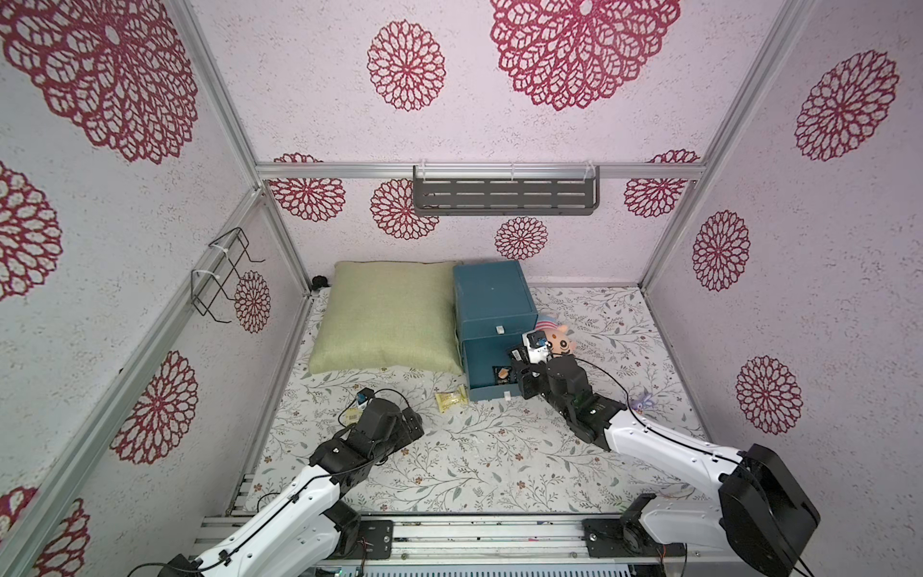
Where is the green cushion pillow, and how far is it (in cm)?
(414, 325), 97.6 cm
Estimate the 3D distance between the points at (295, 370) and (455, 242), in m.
0.62
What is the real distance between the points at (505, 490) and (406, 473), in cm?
23.3
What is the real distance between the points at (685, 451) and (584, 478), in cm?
39.6
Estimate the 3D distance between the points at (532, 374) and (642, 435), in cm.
24.5
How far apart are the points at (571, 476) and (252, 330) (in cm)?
90.5
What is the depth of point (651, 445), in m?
0.53
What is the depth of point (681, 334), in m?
1.10
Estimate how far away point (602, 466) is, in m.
0.86
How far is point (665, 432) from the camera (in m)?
0.54
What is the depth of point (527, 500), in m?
0.81
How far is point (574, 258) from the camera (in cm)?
121.9
